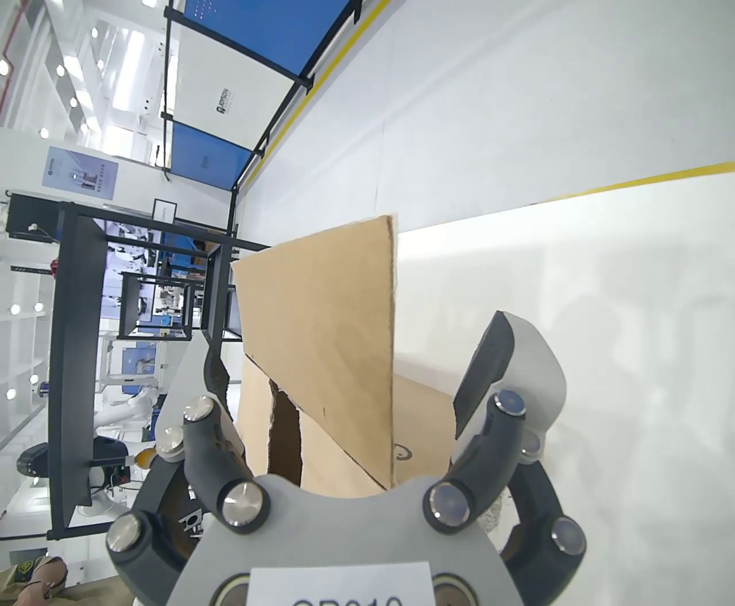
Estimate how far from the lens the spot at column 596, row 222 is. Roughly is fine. approximately 8 in
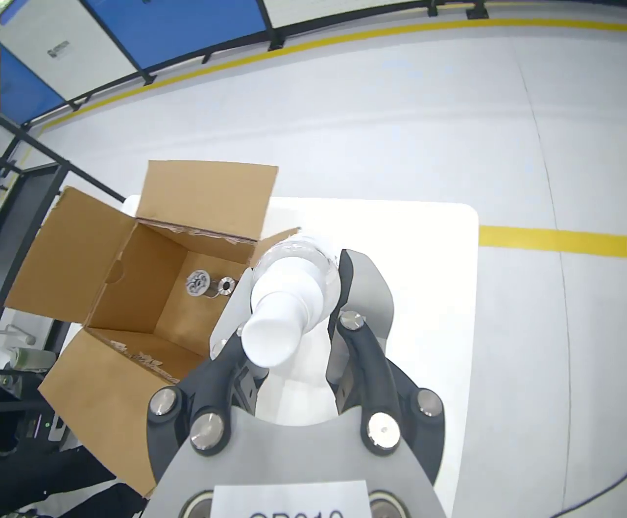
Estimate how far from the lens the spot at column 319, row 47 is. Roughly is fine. approximately 69 in
